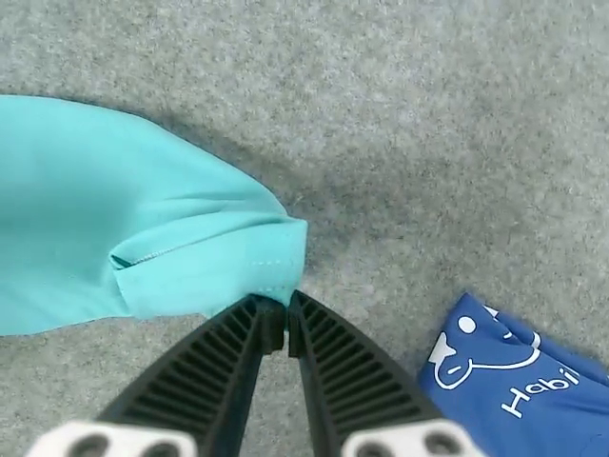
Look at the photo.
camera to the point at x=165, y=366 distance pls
94 millimetres.

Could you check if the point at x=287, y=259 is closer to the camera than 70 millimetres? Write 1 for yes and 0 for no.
0

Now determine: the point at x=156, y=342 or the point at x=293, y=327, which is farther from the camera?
The point at x=156, y=342.

